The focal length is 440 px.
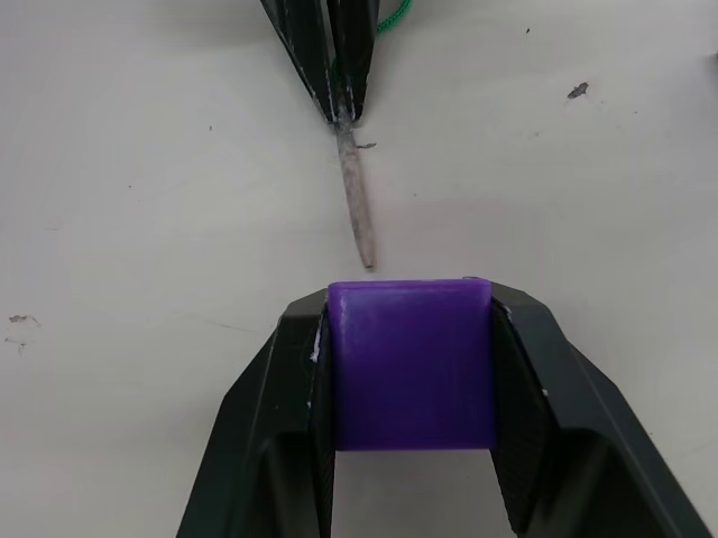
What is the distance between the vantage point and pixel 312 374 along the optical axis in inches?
2.54

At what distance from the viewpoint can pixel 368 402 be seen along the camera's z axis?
0.08 metres

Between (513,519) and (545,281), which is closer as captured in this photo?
(513,519)

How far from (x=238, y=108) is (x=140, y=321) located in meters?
0.06

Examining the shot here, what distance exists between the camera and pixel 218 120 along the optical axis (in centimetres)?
12.1

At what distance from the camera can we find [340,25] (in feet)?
0.36

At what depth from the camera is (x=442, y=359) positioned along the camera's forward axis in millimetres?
77

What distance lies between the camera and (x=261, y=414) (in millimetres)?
61

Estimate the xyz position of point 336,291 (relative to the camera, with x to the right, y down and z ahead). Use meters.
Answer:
(-0.004, 0.005, 0.080)

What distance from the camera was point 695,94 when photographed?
0.397ft

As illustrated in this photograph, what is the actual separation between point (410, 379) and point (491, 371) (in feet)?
0.05

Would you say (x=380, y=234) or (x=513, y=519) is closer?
(x=513, y=519)

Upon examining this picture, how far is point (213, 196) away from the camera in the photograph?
11.4 centimetres

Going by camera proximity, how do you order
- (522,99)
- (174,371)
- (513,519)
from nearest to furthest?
1. (513,519)
2. (174,371)
3. (522,99)

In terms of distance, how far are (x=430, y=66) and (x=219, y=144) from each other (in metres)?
0.06

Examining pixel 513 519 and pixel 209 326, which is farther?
pixel 209 326

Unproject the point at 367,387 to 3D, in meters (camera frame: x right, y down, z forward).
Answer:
(0.002, 0.021, 0.076)

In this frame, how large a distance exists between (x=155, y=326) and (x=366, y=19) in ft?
0.30

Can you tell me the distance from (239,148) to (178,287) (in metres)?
0.04

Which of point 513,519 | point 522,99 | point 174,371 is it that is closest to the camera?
point 513,519

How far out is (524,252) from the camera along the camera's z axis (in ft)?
0.35

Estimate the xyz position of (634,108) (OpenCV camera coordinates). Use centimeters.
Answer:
(7.6, -4.4, 12.0)
